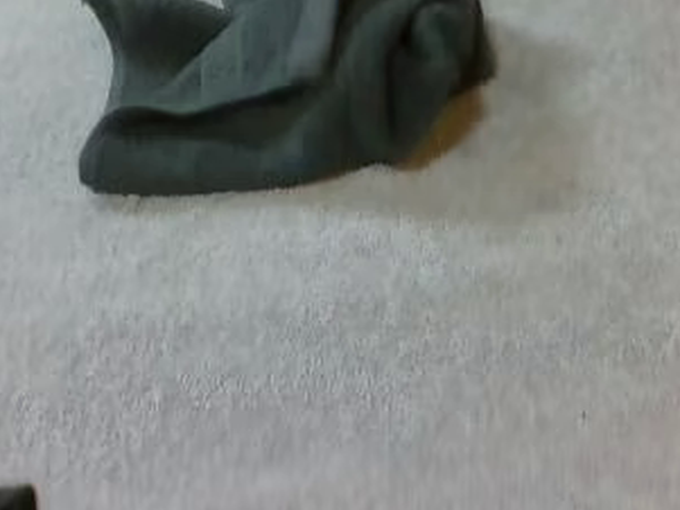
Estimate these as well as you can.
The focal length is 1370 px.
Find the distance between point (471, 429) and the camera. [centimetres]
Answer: 46.3 centimetres
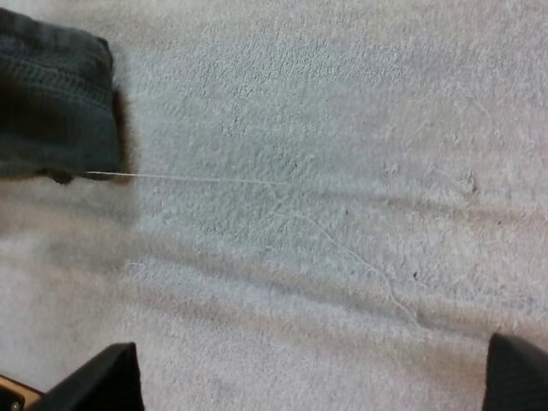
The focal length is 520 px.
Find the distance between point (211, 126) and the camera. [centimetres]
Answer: 42.6 centimetres
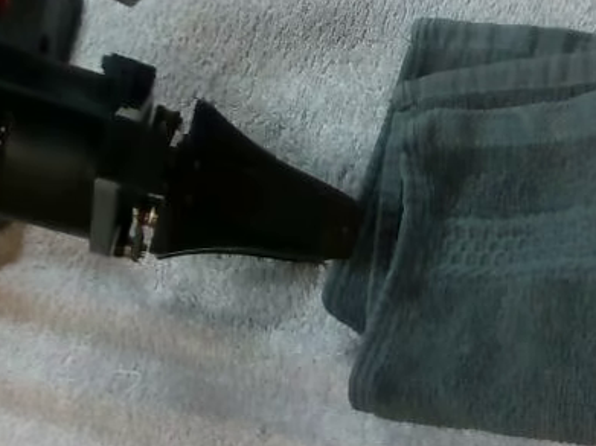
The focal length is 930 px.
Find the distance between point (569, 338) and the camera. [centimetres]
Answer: 31.4 centimetres
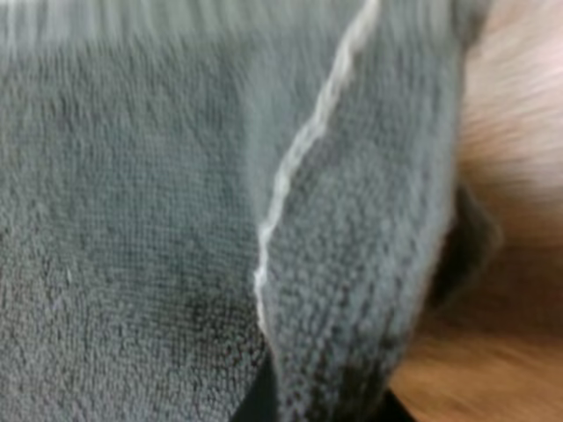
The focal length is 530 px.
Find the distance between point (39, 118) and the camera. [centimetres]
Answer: 17.9 centimetres
